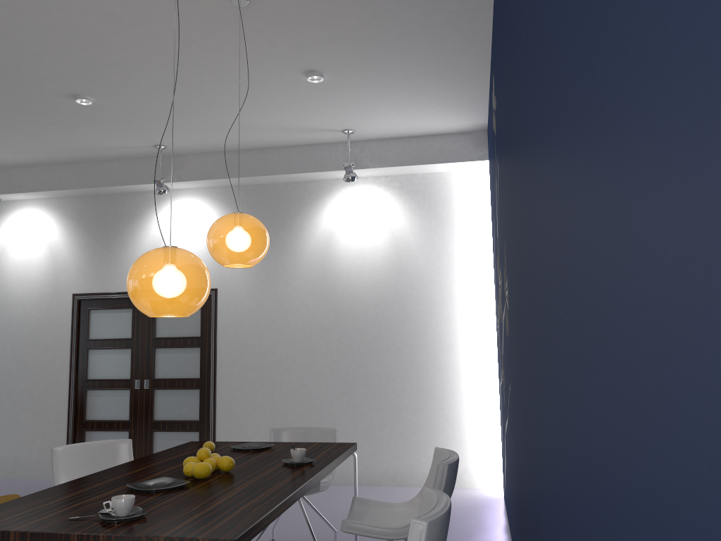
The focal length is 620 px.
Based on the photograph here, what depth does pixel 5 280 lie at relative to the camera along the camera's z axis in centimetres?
735

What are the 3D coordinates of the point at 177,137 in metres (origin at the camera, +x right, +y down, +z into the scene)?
(-1.83, -1.33, 6.22)

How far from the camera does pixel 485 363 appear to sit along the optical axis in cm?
623

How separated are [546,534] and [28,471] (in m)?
6.78

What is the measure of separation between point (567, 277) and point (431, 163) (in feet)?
16.8

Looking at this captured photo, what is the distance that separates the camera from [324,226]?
6710mm

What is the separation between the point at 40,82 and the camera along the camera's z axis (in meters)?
4.92

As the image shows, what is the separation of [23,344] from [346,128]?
4.50 metres

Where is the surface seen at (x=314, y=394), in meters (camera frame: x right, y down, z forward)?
(-0.48, 1.30, 6.51)

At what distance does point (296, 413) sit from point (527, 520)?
4052 millimetres

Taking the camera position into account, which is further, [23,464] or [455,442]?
[23,464]

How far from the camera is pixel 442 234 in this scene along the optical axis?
6469mm

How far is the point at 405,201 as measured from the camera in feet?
21.6

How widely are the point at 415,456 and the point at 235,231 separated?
146 inches

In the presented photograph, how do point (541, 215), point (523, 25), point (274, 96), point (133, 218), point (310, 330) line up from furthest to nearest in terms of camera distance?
point (133, 218) → point (310, 330) → point (274, 96) → point (523, 25) → point (541, 215)

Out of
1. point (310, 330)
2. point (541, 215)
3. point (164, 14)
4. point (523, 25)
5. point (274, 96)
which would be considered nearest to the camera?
point (541, 215)

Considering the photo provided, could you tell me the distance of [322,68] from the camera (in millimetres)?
4769

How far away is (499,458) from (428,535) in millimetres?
4270

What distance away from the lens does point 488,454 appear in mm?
6123

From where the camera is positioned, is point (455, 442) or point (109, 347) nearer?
point (455, 442)

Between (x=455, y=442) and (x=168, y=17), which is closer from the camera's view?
(x=168, y=17)

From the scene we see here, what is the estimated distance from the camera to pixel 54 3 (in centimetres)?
381

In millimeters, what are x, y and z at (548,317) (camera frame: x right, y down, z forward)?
(494, 123, 1637)
